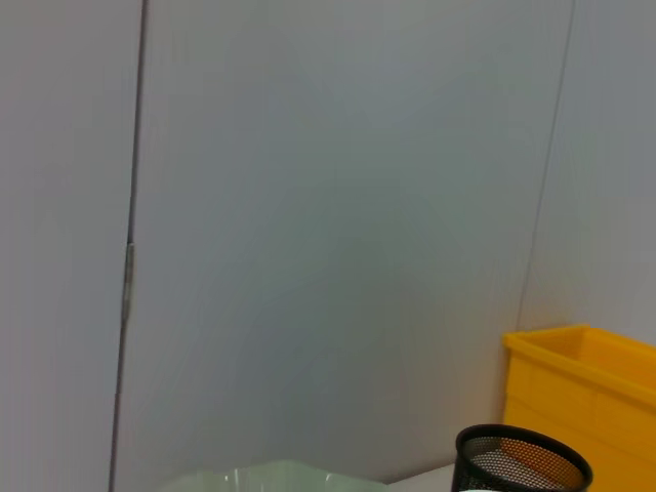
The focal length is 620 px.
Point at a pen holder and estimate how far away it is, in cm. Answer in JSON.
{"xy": [522, 462], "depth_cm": 42.9}
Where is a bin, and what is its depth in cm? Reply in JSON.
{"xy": [584, 390], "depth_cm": 54.1}
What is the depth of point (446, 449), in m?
0.586
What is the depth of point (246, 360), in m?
0.430
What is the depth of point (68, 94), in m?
0.333
